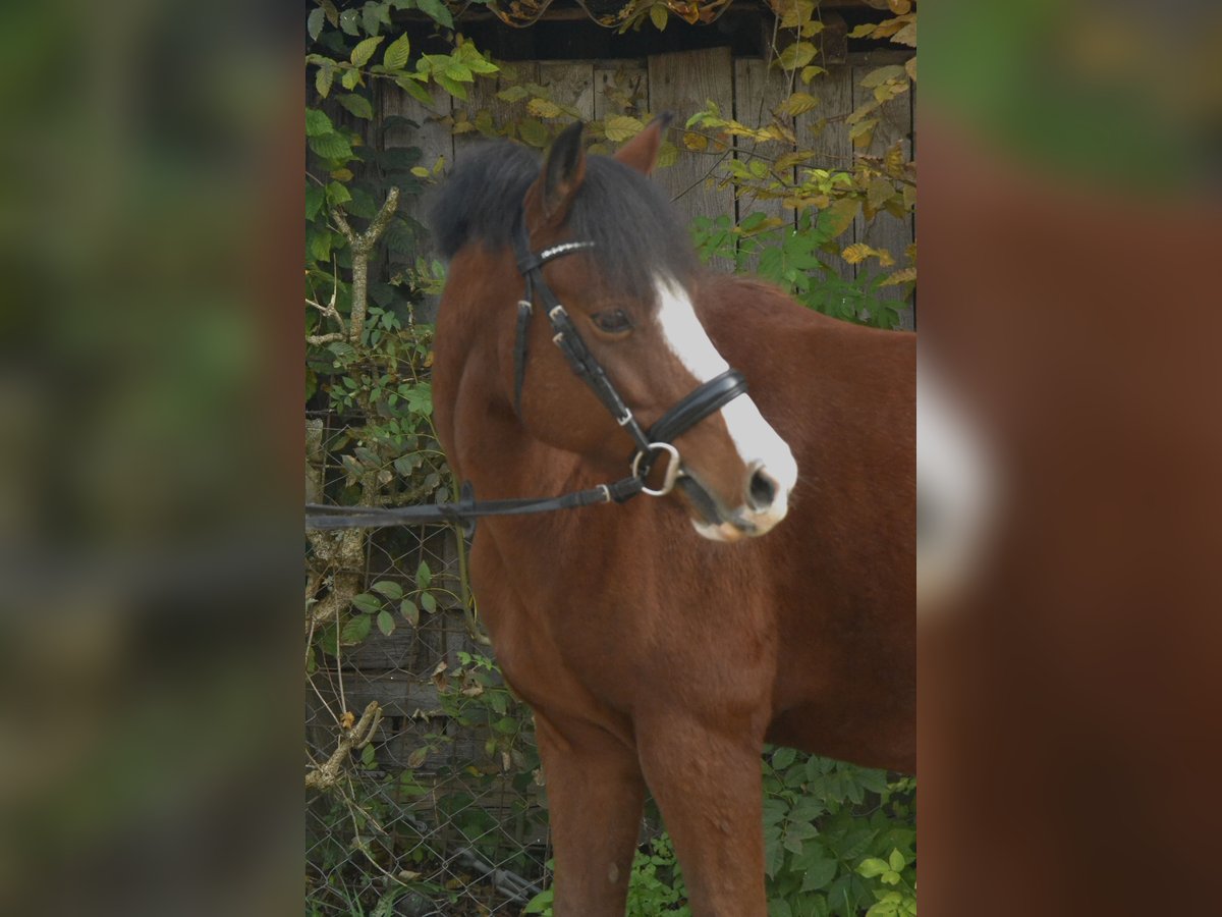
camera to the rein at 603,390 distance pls 2.44 m
